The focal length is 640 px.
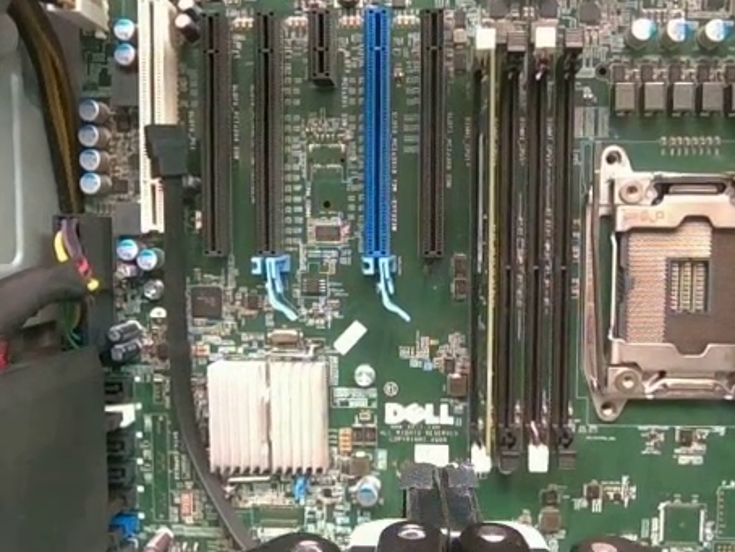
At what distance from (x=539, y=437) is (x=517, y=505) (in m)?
0.03

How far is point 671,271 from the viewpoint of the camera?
23.3 cm

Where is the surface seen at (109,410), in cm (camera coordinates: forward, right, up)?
(25.4, -10.1, -5.3)

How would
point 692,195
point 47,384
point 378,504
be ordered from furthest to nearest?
point 378,504
point 692,195
point 47,384

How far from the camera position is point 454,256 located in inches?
9.56

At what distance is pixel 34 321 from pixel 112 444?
0.188 feet

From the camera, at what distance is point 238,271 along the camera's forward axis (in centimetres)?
25.1

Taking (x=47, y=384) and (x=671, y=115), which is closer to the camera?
(x=47, y=384)

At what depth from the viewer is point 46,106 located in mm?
240

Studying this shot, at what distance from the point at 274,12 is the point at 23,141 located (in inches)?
3.98

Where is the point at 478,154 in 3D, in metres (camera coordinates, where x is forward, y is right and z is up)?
(0.238, 0.042, 0.046)

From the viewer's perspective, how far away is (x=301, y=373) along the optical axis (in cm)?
24.3

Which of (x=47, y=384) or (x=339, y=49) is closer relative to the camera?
(x=47, y=384)

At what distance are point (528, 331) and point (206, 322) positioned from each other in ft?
0.41

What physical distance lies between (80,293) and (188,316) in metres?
0.06

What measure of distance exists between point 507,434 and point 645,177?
0.11 m

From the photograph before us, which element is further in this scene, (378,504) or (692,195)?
(378,504)

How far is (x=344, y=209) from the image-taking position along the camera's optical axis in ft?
0.81

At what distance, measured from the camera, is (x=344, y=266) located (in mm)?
248

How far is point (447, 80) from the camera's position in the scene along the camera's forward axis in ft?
0.78

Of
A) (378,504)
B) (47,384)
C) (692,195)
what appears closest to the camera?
(47,384)

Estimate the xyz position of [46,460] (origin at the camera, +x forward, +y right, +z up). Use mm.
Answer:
(199, -98, -57)

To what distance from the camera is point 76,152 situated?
0.817 ft
